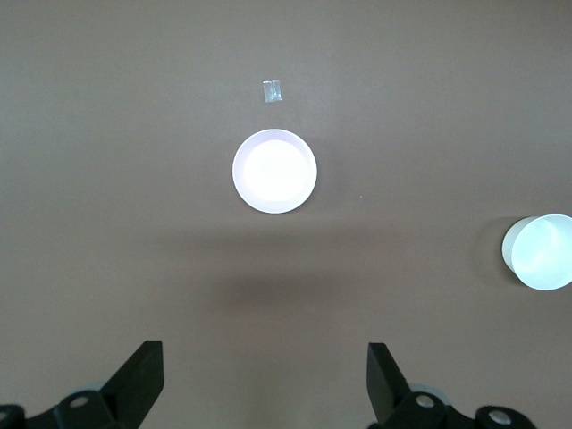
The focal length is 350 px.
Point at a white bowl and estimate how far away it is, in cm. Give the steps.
Position in the image: (274, 170)
Endpoints: (232, 171), (316, 171)
Apparent size = 316 − 232 = 84 px
Physical size ≈ 12.7 cm
Depth = focal length × physical size ÷ apparent size = 350 × 12.7 ÷ 84 = 52.9 cm
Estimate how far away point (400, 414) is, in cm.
9.9
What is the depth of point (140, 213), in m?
0.55
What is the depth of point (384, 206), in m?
0.55
